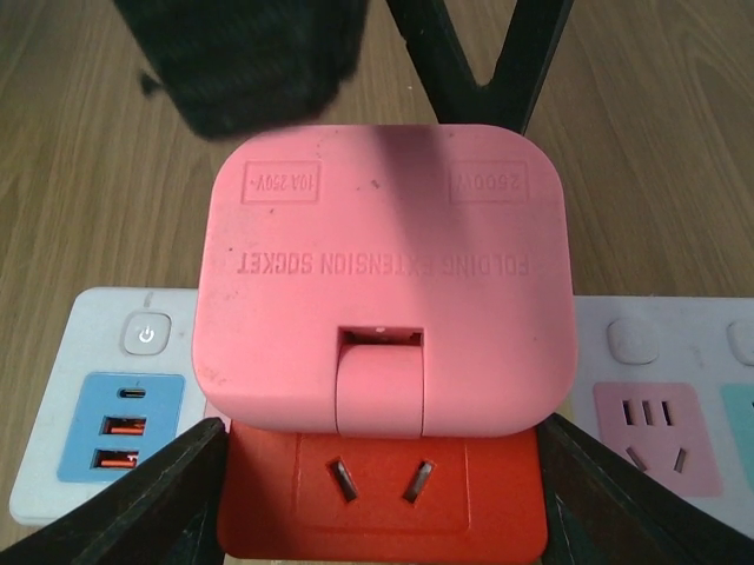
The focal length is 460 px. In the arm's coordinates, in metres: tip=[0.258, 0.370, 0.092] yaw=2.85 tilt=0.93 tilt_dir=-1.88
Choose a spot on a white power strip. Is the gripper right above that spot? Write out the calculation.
White power strip: pixel (124, 367)
Spot straight below the gripper: (381, 442)
Offset right in the image ≈ -0.084 m
Offset up in the image ≈ 0.031 m
Image right, in the arm's axes = (cos(yaw), sin(yaw)) = (cos(2.85), sin(2.85)) = (-0.958, 0.287)
Image up, in the arm's axes = (-sin(yaw), cos(yaw)) = (-0.287, -0.958)
Move = offset right × image right + offset up × image up = -0.084 × (-0.958, 0.287) + 0.031 × (-0.287, -0.958) = (0.072, -0.054) m
Target = tip + move = (0.258, 0.370) + (0.072, -0.054) = (0.330, 0.316) m
Distance to move = √(0.072² + (-0.054)²) = 0.090 m
Lined up (within 0.02 m)? 0.090 ≥ 0.02, so no
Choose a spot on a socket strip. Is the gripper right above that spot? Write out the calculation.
Socket strip: pixel (663, 385)
Spot straight below the gripper: (381, 442)
Offset right in the image ≈ 0.094 m
Offset up in the image ≈ 0.024 m
Image right, in the arm's axes = (cos(yaw), sin(yaw)) = (cos(2.85), sin(2.85)) = (-0.958, 0.287)
Image up, in the arm's axes = (-sin(yaw), cos(yaw)) = (-0.287, -0.958)
Move = offset right × image right + offset up × image up = 0.094 × (-0.958, 0.287) + 0.024 × (-0.287, -0.958) = (-0.097, 0.004) m
Target = tip + move = (0.258, 0.370) + (-0.097, 0.004) = (0.161, 0.374) m
Distance to move = √((-0.097)² + 0.004²) = 0.097 m
Lined up (within 0.02 m)? 0.097 ≥ 0.02, so no
